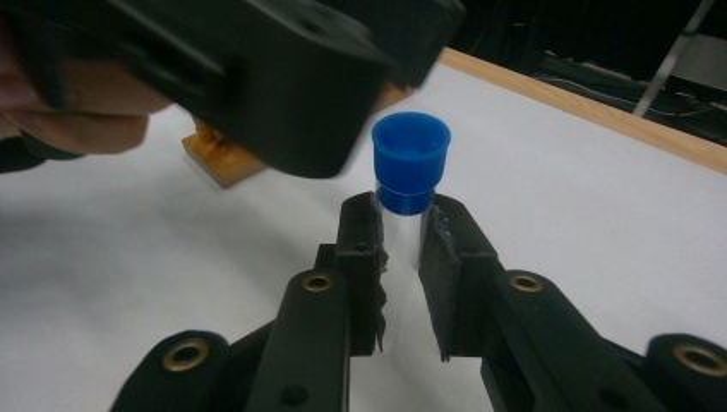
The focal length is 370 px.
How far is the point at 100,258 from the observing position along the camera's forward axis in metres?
0.249

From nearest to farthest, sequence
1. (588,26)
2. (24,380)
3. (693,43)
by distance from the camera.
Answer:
(24,380)
(693,43)
(588,26)

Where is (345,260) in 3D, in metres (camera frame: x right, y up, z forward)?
(-0.003, -0.011, 0.076)

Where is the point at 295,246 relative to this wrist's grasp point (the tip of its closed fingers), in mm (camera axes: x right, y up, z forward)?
(-56, -19, 149)

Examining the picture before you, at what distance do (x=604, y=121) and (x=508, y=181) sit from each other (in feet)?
0.691

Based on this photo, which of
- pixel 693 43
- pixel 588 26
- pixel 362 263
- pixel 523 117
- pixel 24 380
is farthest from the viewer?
pixel 588 26

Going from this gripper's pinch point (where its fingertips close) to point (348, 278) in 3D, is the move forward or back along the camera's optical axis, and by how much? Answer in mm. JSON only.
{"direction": "back", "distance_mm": 36}

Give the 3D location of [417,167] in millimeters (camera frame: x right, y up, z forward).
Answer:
(10, 7, 67)

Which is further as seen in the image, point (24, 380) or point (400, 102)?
point (400, 102)

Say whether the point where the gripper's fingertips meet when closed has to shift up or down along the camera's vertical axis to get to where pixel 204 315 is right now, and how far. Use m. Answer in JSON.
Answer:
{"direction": "down", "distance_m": 0.056}

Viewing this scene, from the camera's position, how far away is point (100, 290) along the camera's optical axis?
23.1 centimetres

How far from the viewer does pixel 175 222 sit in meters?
0.274

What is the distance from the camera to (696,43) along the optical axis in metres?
1.265

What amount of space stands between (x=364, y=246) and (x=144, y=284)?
0.701ft

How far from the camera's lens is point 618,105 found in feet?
5.406

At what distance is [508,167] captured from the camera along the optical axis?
33.2 cm

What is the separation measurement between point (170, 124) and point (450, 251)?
0.366 meters

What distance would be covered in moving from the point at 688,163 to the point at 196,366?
441 millimetres

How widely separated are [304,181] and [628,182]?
0.918 feet

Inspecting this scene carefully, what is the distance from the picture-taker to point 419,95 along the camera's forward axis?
421mm

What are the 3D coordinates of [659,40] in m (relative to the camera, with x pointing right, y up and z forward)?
(1.360, 0.762, 1.690)

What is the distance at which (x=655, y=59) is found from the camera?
1.731 meters

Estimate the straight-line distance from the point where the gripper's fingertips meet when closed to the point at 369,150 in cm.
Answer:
24.1

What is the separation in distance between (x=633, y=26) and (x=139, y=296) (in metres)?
2.233

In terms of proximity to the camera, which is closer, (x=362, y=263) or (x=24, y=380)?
(x=362, y=263)

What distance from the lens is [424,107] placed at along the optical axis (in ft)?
1.323

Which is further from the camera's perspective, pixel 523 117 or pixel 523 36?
pixel 523 36
